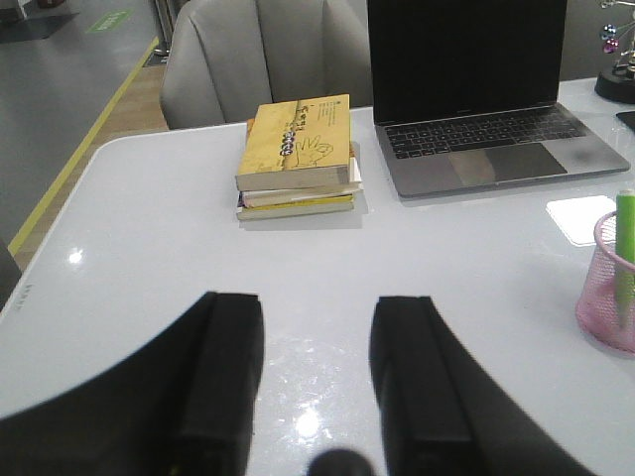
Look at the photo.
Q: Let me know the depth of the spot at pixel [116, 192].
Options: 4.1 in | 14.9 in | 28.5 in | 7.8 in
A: 28.5 in
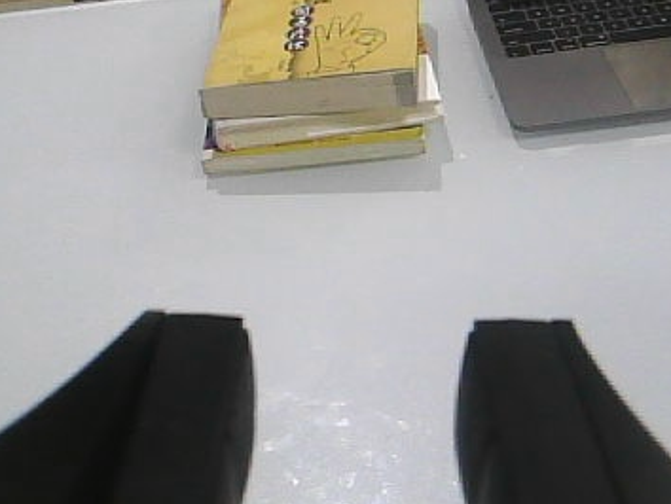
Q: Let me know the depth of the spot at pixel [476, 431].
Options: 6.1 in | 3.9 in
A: 3.9 in
